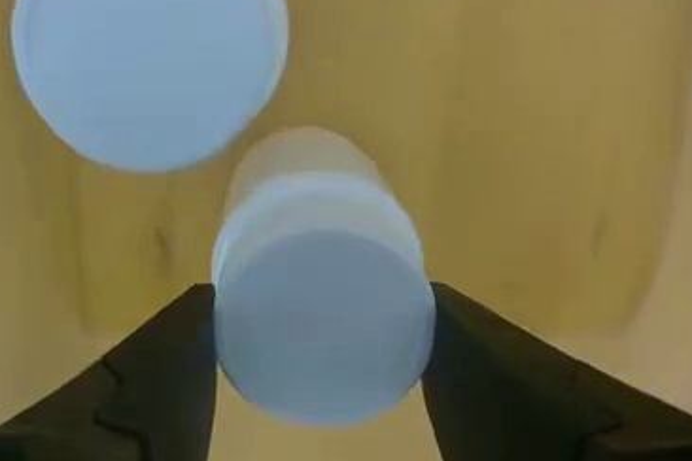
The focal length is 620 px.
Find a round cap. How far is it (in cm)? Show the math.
Location: (150, 10)
Endpoints: (12, 37), (286, 37)
Apparent size = 286 − 12 = 274 px
True size ≈ 3.6 cm
Distance = focal length × true size / apparent size = 620 × 3.6 / 274 = 8.1 cm
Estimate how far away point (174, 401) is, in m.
0.071
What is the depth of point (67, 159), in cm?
16.0
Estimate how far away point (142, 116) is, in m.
0.082
